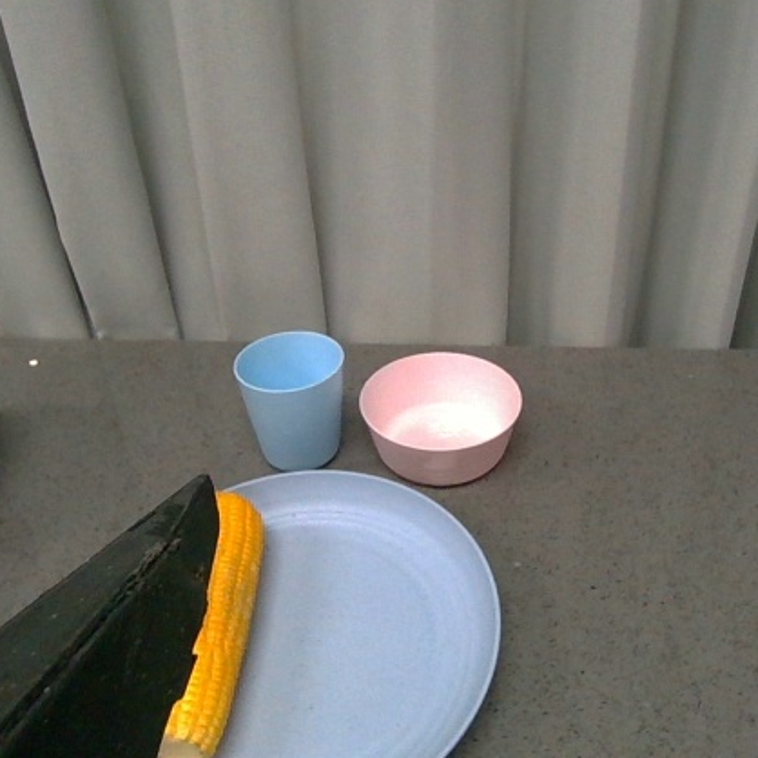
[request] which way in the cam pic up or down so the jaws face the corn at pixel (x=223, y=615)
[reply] As shown by the wrist cam, the gripper reaches the corn at pixel (x=223, y=615) in aim by moving down.
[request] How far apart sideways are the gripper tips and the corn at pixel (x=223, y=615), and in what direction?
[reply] The left-right offset of the corn at pixel (x=223, y=615) with respect to the end effector is 12.3 centimetres left.
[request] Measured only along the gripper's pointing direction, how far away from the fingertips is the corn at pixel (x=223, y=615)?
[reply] The axial distance from the jaws to the corn at pixel (x=223, y=615) is 17.7 centimetres.
